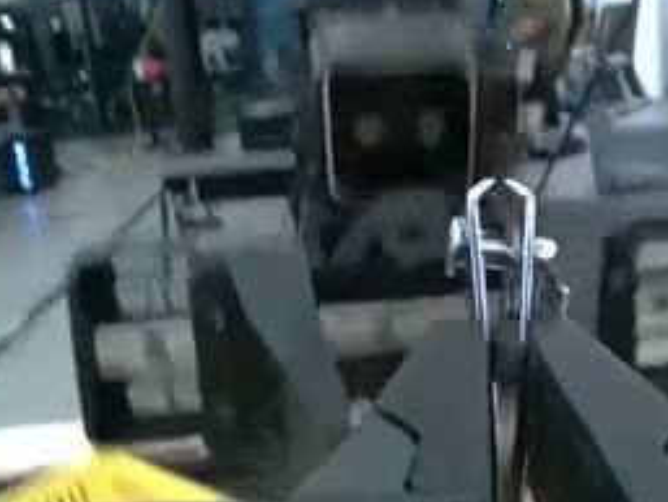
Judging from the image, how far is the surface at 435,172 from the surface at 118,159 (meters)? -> 5.817 meters.
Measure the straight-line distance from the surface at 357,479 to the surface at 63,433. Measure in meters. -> 0.693 meters.
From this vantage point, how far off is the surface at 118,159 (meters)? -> 5.848 meters.
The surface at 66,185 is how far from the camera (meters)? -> 5.795 meters.
